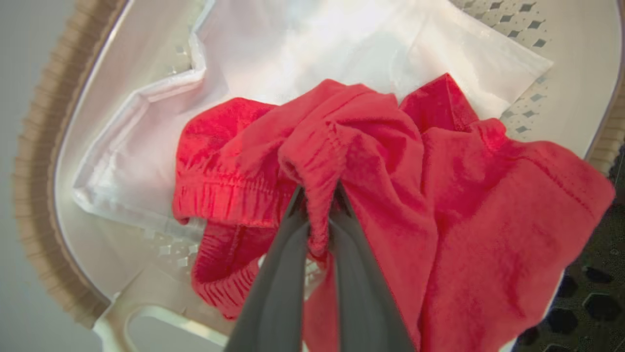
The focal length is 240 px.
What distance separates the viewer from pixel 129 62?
0.355 feet

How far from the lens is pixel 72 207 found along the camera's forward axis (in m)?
0.10

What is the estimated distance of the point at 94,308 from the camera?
9.4 centimetres

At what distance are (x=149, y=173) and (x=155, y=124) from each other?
0.091 ft

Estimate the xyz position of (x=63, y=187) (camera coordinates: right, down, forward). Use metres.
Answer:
(-0.107, 0.000, 0.098)

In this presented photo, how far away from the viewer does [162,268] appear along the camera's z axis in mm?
129

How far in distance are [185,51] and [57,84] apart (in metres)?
0.07

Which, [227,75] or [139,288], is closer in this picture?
[139,288]

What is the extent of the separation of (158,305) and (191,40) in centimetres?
14.3

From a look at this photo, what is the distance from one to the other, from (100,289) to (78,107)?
0.257ft

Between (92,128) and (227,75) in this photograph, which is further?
(227,75)

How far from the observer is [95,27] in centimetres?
8.9

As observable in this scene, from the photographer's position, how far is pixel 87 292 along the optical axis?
0.10 meters

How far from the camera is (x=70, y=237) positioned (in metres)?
0.10

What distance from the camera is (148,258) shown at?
12.6cm

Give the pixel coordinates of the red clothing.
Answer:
(439, 196)

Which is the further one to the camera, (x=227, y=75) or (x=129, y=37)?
(x=227, y=75)

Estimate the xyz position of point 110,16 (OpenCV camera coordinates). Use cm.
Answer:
(-8.2, -6.9, 9.2)
